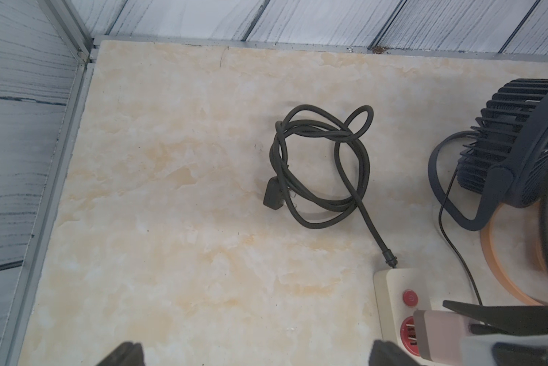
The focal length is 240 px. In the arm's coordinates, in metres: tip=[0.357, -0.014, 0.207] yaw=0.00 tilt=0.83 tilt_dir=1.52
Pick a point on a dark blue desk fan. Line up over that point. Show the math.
Dark blue desk fan: at (528, 140)
Going straight down, the gripper lands at: (239, 321)
Error right in the picture: about 0.264 m
Error up in the picture: about 0.148 m
Picture right, in the arm's axes = (cos(yaw), sin(yaw)) = (cos(0.00), sin(0.00)) = (1.000, 0.000)
Picture up, in the arm's axes = (-sin(yaw), cos(yaw)) = (0.000, 1.000)
Move = error right * picture right + error up * picture up = 0.264 * (1.000, 0.000) + 0.148 * (0.000, 1.000) = (0.264, 0.148) m
Goal = tip + move = (0.357, -0.014) + (0.264, 0.148) = (0.621, 0.134) m
Length of the move = sqrt(0.264^2 + 0.148^2) = 0.303 m
Already lined up (within 0.02 m)? 0.303 >= 0.02, so no
